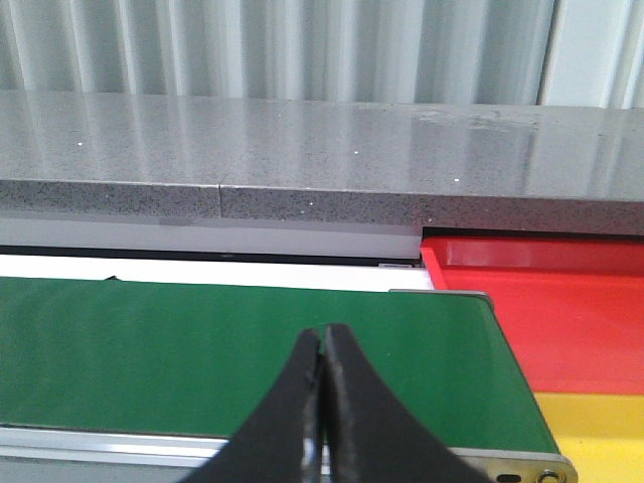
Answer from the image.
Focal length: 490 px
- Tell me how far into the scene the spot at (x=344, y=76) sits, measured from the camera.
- 0.952 m
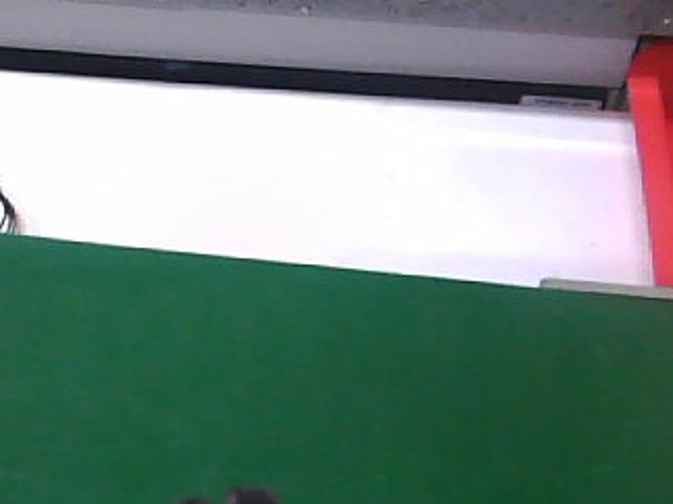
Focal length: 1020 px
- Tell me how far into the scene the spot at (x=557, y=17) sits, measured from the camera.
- 0.478 m
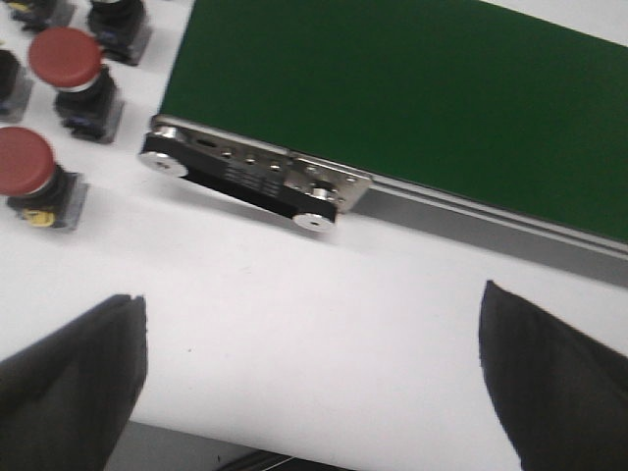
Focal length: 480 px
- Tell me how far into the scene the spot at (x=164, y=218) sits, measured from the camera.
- 0.324 m
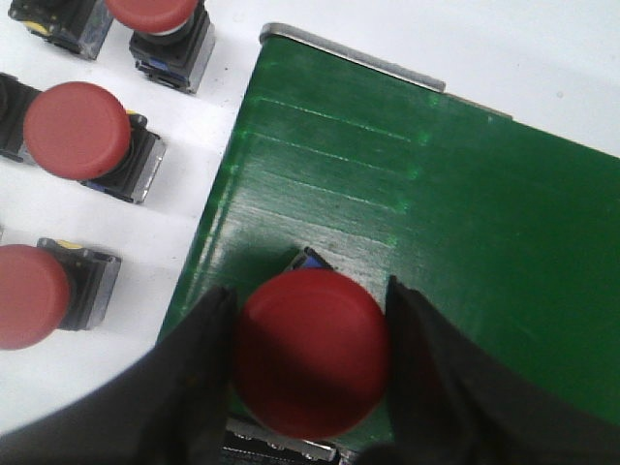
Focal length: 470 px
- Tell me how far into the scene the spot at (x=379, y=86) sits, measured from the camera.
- 0.199 m
